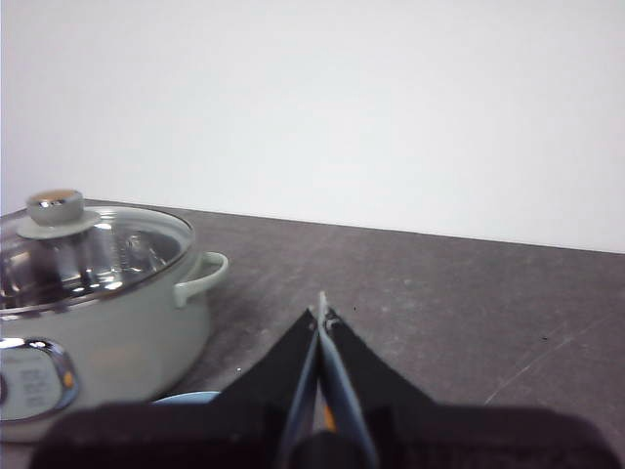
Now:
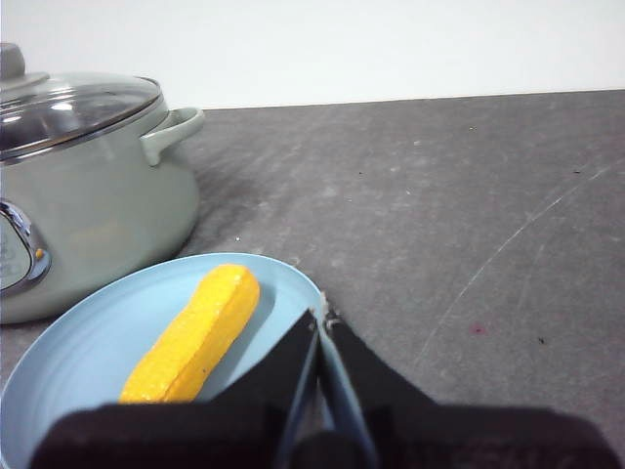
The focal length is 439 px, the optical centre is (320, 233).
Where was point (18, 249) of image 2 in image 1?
[53, 383]
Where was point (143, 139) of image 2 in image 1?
[175, 287]
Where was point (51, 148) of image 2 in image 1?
[97, 299]
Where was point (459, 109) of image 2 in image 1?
[446, 250]
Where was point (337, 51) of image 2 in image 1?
[343, 182]
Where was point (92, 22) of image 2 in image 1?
[127, 127]
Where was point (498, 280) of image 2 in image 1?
hidden
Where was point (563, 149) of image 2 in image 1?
[535, 310]
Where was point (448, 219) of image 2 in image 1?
[430, 374]
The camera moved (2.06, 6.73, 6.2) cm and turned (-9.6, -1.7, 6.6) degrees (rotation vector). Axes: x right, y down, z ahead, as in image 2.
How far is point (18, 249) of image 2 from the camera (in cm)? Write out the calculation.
In image 1: (53, 383)
Lens distortion: small
Corrected for the turn = (53, 383) rotated by (9.6, 1.7, -6.6) degrees = (96, 330)
Shift in y = 330 − 249 = 81 px
Pixels from centre = 330 − 233 = 97 px
Depth = (focal length × move down − pixels from centre × move ahead) ÷ shift = (439 × 6.73 − 97 × 6.2) ÷ 81 = (2954.47 − 601.4) ÷ 81 = 2353.07 ÷ 81 = 29.1 cm
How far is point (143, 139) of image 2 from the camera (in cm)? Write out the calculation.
In image 1: (175, 287)
Lens distortion: small
Corrected for the turn = (175, 287) rotated by (9.6, 1.7, -6.6) degrees = (193, 228)
Shift in y = 228 − 139 = 89 px
Pixels from centre = 228 − 233 = -5 px
Depth = (focal length × move down − pixels from centre × move ahead) ÷ shift = (439 × 6.73 − (-5) × 6.2) ÷ 89 = (2954.47 − (-31)) ÷ 89 = 2985.47 ÷ 89 = 33.5 cm
